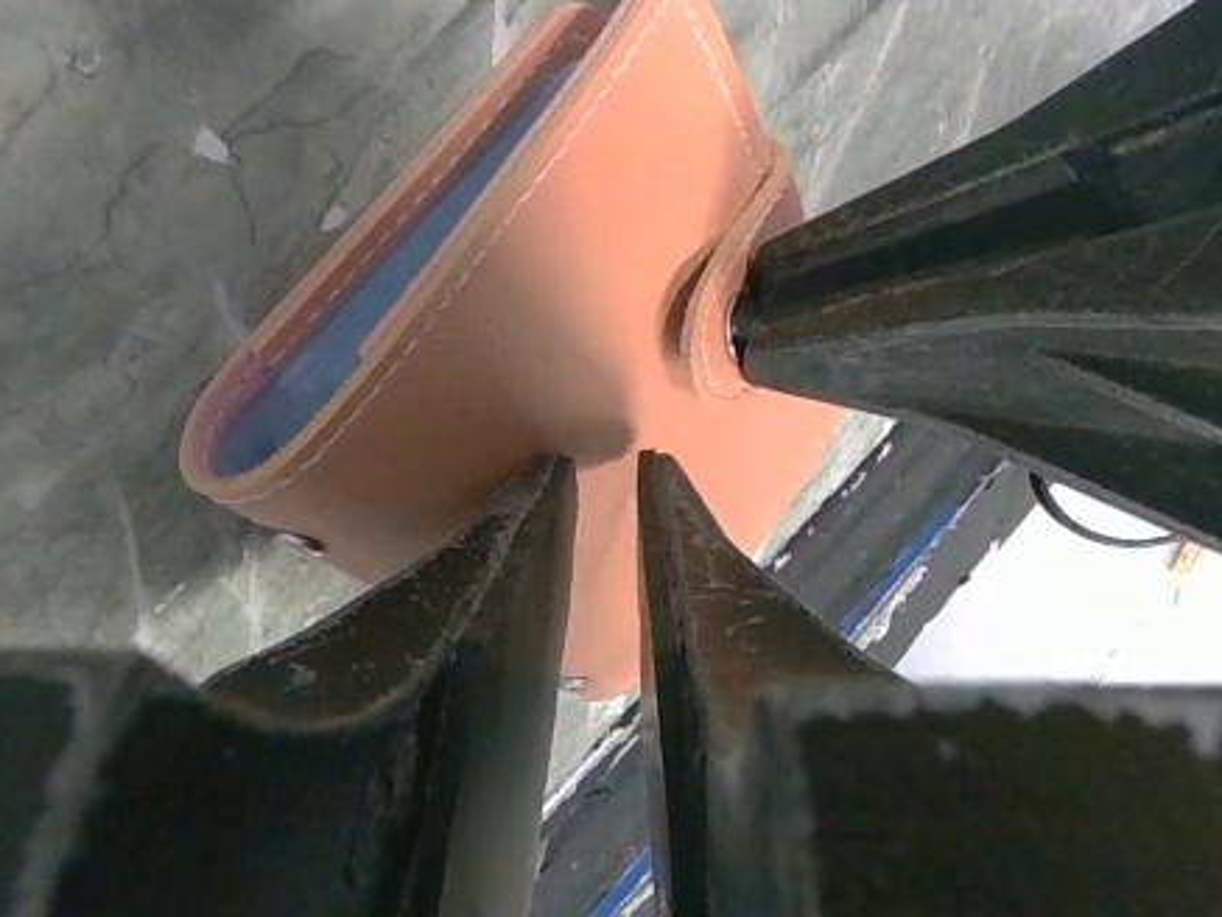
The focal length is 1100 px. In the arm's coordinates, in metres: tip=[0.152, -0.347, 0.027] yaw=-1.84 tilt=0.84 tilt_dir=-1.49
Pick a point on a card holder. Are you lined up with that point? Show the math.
Card holder: at (521, 306)
Where the gripper would land, going straight down: (609, 454)
Offset right in the picture ≈ -0.014 m
Offset up in the picture ≈ 0.032 m
Picture right, in the arm's axes = (cos(yaw), sin(yaw)) = (cos(-1.84), sin(-1.84)) = (-0.266, -0.964)
Picture up, in the arm's axes = (-sin(yaw), cos(yaw)) = (0.964, -0.266)
Move = offset right × picture right + offset up × picture up = -0.014 × (-0.266, -0.964) + 0.032 × (0.964, -0.266) = (0.035, 0.005) m
Target = tip + move = (0.152, -0.347) + (0.035, 0.005) = (0.187, -0.342) m
Length of the move = √(0.035² + 0.005²) = 0.035 m
Lined up (within 0.02 m)? 0.035 ≥ 0.02, so no
